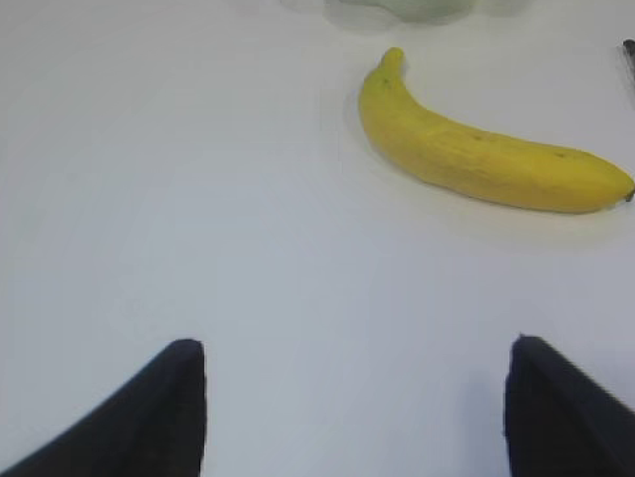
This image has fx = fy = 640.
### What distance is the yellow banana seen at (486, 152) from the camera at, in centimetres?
38.3 cm, roughly.

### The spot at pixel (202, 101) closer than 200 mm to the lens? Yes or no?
No

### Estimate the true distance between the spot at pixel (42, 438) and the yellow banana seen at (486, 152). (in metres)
approx 0.292 m

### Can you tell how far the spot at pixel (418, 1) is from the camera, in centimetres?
It's about 51.4 cm away.

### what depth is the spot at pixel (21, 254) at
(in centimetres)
Close to 41.8 cm.

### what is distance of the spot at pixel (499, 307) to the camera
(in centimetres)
36.8 cm, roughly.

